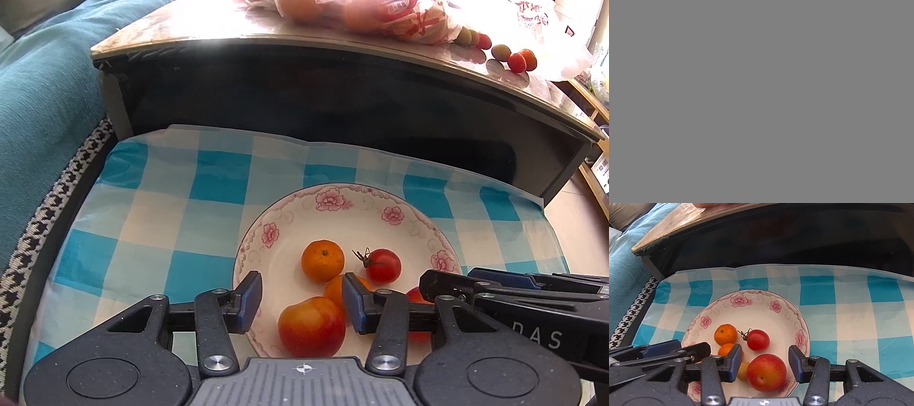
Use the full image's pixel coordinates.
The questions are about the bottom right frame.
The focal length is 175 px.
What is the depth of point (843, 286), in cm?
25.5
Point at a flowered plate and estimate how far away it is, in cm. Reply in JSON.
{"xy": [753, 298], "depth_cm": 26.6}
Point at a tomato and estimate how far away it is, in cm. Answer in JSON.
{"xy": [758, 339], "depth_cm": 22.0}
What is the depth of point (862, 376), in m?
0.07
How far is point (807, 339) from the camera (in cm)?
19.5
